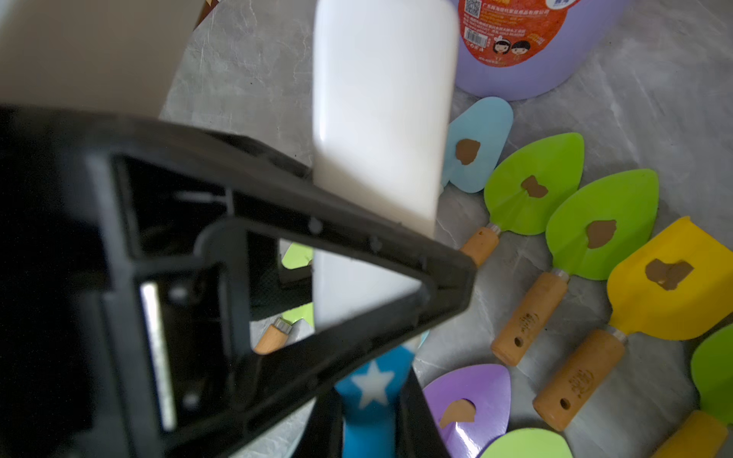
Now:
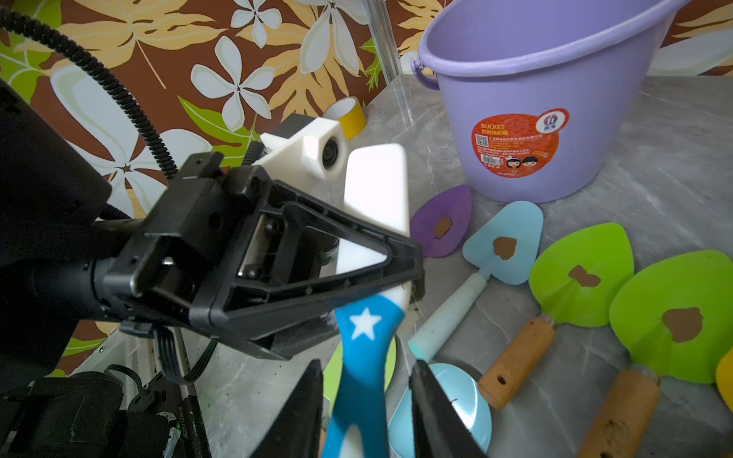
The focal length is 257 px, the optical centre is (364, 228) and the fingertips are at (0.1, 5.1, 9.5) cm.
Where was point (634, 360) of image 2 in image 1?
[555, 263]
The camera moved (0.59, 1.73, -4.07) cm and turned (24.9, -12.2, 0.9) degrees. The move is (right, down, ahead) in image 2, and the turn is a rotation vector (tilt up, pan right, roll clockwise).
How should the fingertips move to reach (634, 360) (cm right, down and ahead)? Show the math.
Same point in image 1: (555, 263)
Lens distortion: small
Corrected for the turn = (555, 263) rotated by (-24.9, 12.2, -0.9) degrees = (717, 415)
Disparity in x = 717 - 634 = 83 px
Pixels from centre = 717 - 364 = 353 px
Depth = (focal length * move right - pixels from centre * move ahead) / disparity = (257 * 0.59 - 353 * (-4.07)) / 83 = (151.63 - (-1436.71)) / 83 = 1588.34 / 83 = 19.1 cm
Right of the camera ~ 20.1 cm
Down from the camera ~ 9.2 cm
Offset = (right, down, depth) - fingertips = (20.1, 9.2, 19.1) - (0.1, 5.1, 9.5) = (20.0, 4.1, 9.6) cm
Would the fingertips close on that exact spot? no
